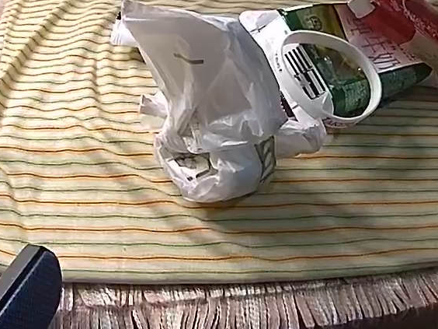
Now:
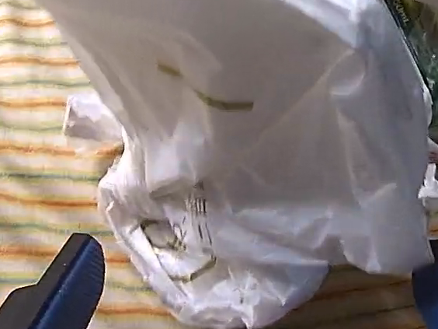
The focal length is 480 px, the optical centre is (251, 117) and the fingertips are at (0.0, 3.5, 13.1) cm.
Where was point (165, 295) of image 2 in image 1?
[181, 186]
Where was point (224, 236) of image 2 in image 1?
[206, 138]
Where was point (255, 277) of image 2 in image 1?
[221, 160]
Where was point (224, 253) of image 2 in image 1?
[207, 148]
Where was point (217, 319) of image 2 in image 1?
[203, 188]
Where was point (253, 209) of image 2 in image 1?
[215, 121]
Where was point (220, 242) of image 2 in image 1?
[205, 142]
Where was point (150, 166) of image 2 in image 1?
[176, 113]
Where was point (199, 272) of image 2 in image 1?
[199, 174]
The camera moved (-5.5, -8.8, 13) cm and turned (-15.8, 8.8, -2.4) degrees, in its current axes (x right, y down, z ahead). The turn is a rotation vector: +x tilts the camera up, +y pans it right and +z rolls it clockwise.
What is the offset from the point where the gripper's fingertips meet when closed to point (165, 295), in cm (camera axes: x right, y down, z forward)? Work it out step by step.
In image 1: (181, 186)
Lens distortion: large, but it has little effect on this depth
With the camera's turn undone = (181, 186) rotated by (15.8, -8.8, 2.4) degrees = (103, 48)
Disparity in y = 48 − 295 = -247 px
Pixels from centre = 48 − 117 = -69 px
Depth = (focal length × move down − pixels from centre × move ahead) / disparity = (480 × (-8.8) − (-69) × 13) / (-247) = (-4224 − (-897)) / (-247) = -3327 / (-247) = 13.5 cm
Right of the camera ≈ -2.6 cm
Down from the camera ≈ 5.3 cm
From the fingertips = (right, down, depth) − fingertips = (-2.6, 5.3, 13.5) − (0.0, 3.5, 13.1) = (-2.6, 1.8, 0.4) cm
If I closed now, would that point be between the fingertips? no
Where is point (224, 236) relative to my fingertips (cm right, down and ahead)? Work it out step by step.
In image 1: (206, 138)
Lens distortion: small
With the camera's turn undone = (206, 138) rotated by (15.8, -8.8, 2.4) degrees = (129, -2)
Disparity in y = -2 − 236 = -238 px
Pixels from centre = -2 − 117 = -119 px
Depth = (focal length × move down − pixels from centre × move ahead) / disparity = (480 × (-8.8) − (-119) × 13) / (-238) = (-4224 − (-1547)) / (-238) = -2677 / (-238) = 11.2 cm
Right of the camera = (x − centre x) × depth / focal length = (224 − 251) × 11.2 / 480 = -0.6 cm
Down from the camera = (y − centre y) × depth / focal length = (236 − 117) × 11.2 / 480 = 2.8 cm
From the fingertips = (right, down, depth) − fingertips = (-0.6, 2.8, 11.2) − (0.0, 3.5, 13.1) = (-0.6, -0.7, -1.9) cm
If I closed now, would that point be between the fingertips? maybe
